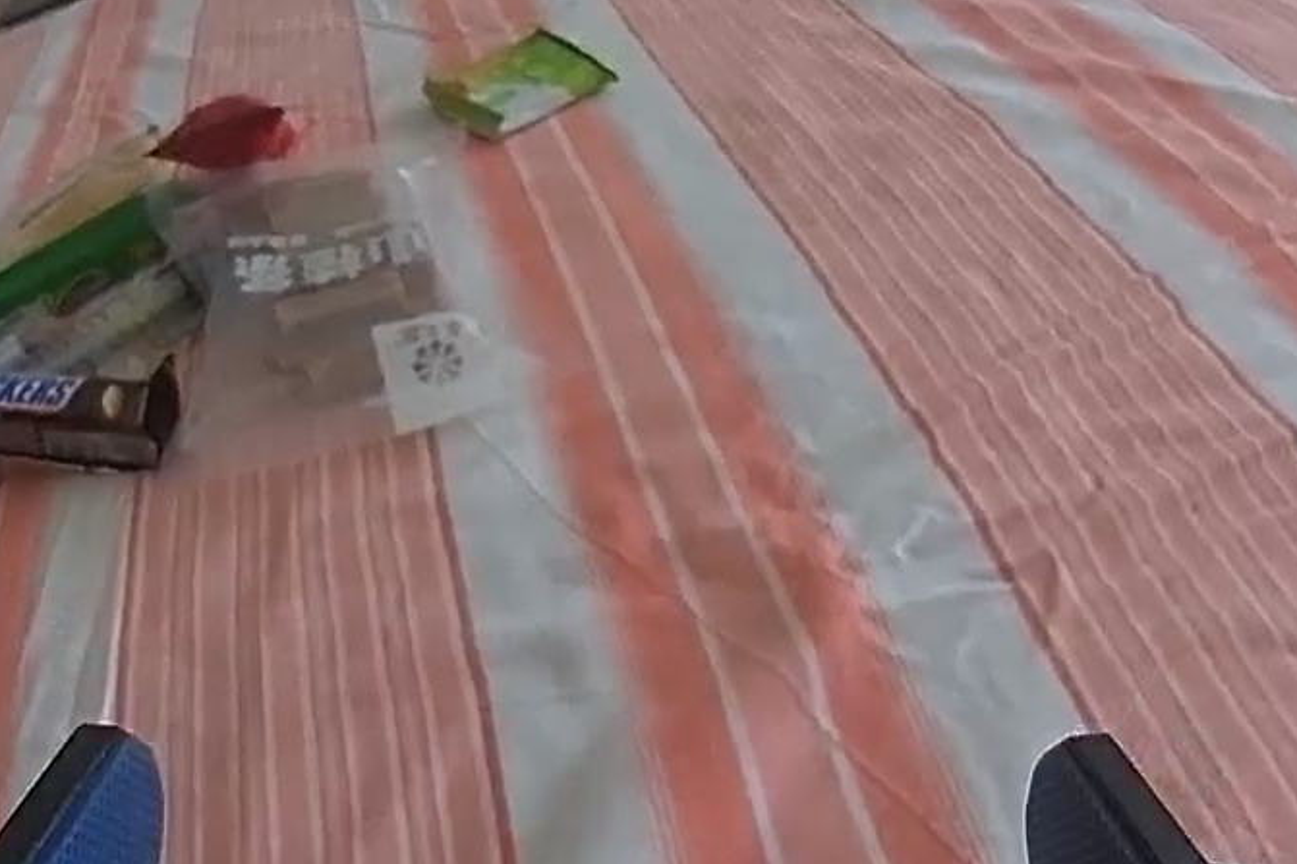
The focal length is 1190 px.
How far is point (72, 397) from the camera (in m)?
0.300
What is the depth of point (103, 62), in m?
0.566
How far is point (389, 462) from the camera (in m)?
0.291
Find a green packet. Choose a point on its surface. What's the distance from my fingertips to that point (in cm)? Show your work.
Where the fingertips would meet: at (590, 738), depth ≈ 12.9 cm
Green packet: at (526, 80), depth ≈ 41.9 cm
Forward = object depth - fingertip depth = 41.9 - 12.9 = 29.0 cm
Right of the fingertips ≈ -2.1 cm
Down from the fingertips ≈ -15.6 cm
Straight-line distance = √(forward² + right² + down²) = √(29.0² + (-2.1)² + (-15.6)²) = 33.0 cm
